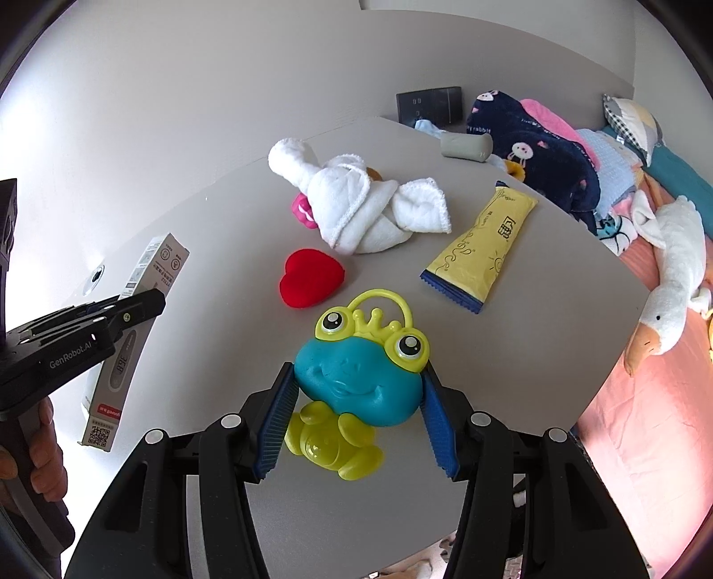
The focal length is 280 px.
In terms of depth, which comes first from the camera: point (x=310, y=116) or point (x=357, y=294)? point (x=357, y=294)
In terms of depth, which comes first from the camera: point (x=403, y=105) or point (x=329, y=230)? point (x=329, y=230)
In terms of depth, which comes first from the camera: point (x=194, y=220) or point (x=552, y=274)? point (x=552, y=274)
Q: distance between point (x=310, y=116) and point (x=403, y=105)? 18.3 centimetres
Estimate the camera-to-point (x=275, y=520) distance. 11.5 centimetres
